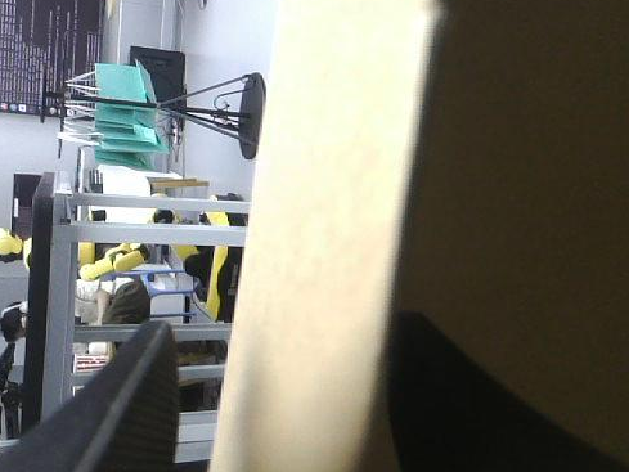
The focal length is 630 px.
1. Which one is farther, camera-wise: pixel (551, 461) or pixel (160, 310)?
pixel (160, 310)
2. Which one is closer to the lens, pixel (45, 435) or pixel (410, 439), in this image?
pixel (45, 435)
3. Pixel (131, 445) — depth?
89 millimetres
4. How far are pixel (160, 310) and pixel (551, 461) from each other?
4667 millimetres
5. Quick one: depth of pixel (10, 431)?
2374 millimetres
